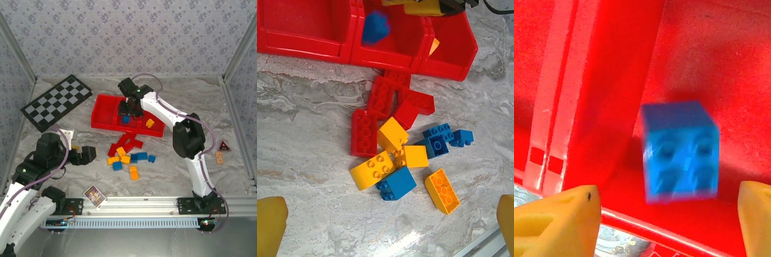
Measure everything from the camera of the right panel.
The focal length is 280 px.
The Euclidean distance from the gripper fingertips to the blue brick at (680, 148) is 0.035 metres.
